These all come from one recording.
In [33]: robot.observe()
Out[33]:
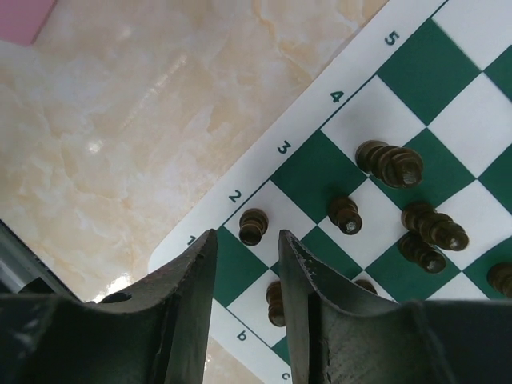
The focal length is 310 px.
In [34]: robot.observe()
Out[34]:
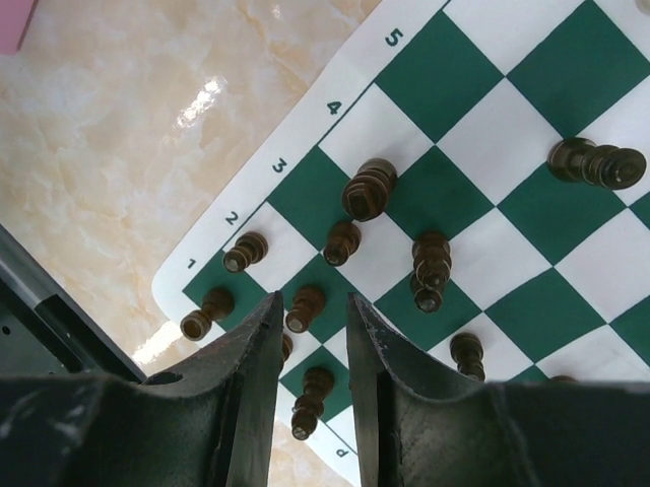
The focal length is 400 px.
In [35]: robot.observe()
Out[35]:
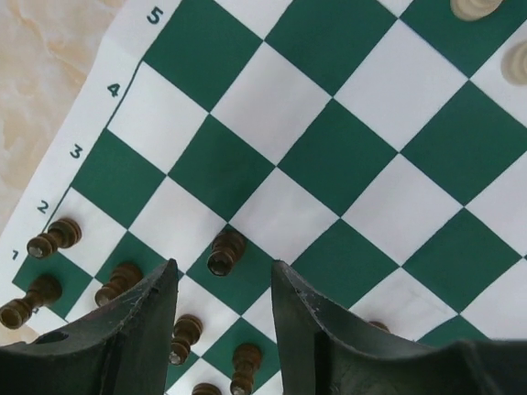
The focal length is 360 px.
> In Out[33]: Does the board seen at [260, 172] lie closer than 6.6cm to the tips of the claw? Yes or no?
yes
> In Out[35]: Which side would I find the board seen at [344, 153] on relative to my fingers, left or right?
right
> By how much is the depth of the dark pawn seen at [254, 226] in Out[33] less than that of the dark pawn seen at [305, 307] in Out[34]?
3.6cm
